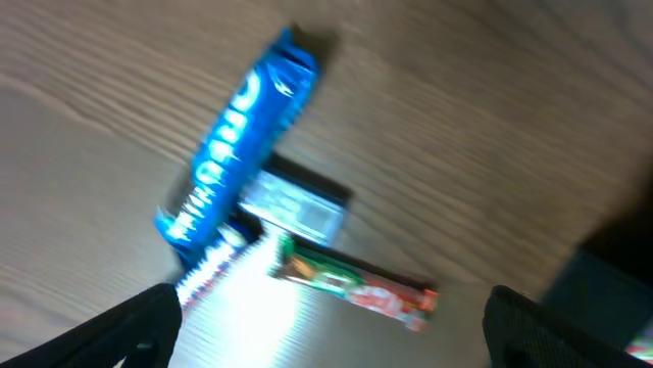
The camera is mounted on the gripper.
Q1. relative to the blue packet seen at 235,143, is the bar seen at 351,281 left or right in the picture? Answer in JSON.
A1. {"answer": "right"}

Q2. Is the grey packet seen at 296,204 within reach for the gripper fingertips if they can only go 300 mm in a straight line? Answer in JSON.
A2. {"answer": true}

